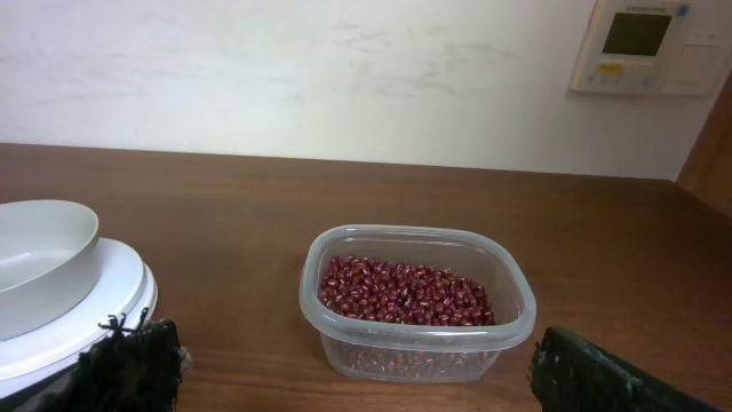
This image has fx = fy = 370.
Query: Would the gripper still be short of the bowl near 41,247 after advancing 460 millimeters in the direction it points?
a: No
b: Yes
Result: a
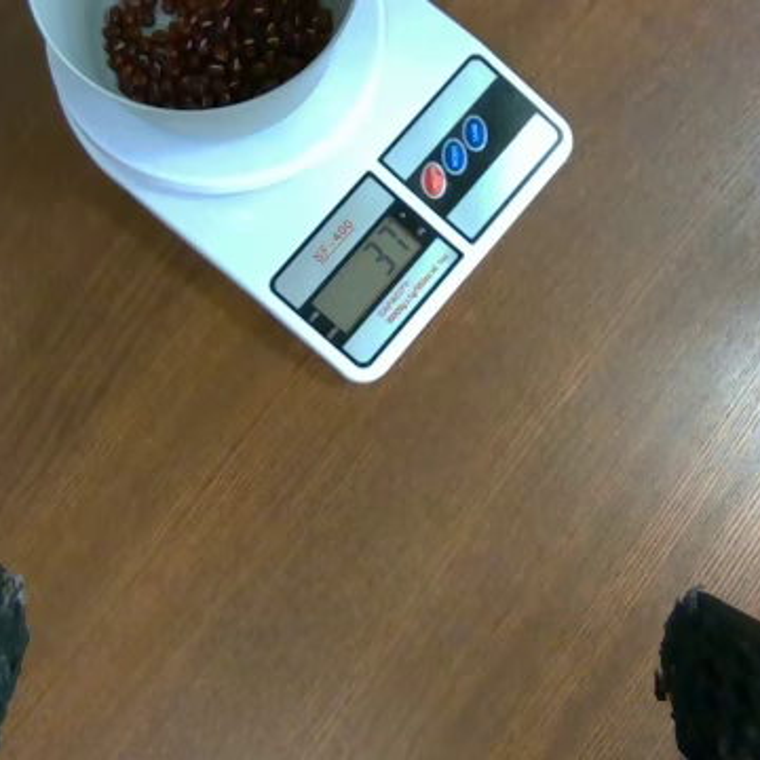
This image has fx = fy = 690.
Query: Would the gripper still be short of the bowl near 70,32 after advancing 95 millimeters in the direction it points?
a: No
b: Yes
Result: b
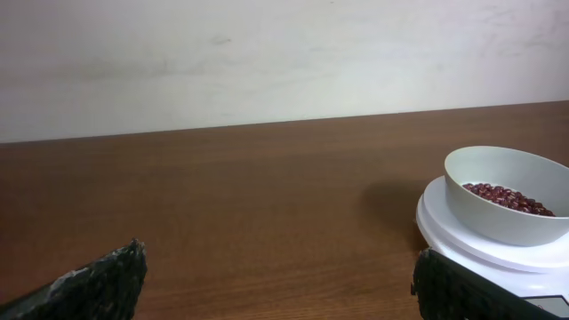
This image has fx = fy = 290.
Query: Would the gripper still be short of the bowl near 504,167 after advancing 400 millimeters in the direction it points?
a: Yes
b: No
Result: b
